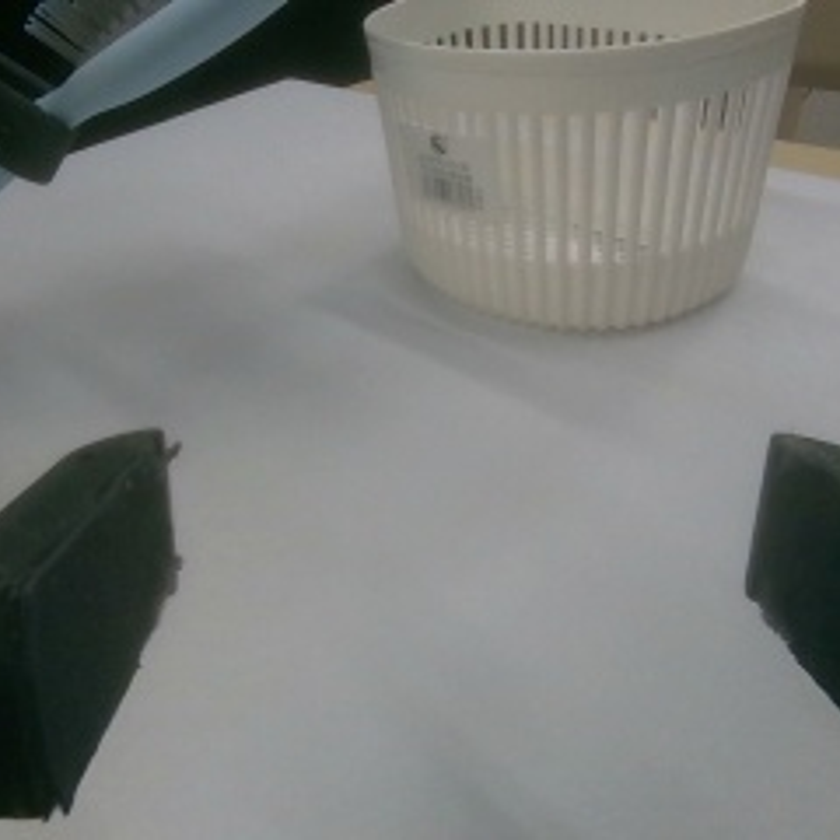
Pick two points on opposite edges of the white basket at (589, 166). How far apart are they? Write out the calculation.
Real size ~ 13.6 cm
Edge pixels: (390, 166), (768, 166)
Size in the image = 768 - 390 = 378 px
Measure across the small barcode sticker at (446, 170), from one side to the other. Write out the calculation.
Real size ~ 2.4 cm
Edge pixels: (440, 200), (453, 138)
Size in the image = sqrt((453 - 440)**2 + (200 - 138)**2) = 63 px
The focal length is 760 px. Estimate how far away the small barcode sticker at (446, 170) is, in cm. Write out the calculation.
Depth = focal length * real size / size in the image = 760 * 2.4 / 63 = 29.0 cm
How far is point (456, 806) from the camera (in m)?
0.156
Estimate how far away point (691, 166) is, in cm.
25.0
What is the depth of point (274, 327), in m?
0.320
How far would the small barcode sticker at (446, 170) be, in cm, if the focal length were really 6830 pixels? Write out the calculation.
Depth = focal length * real size / size in the image = 6830 * 2.4 / 63 = 260.2 cm
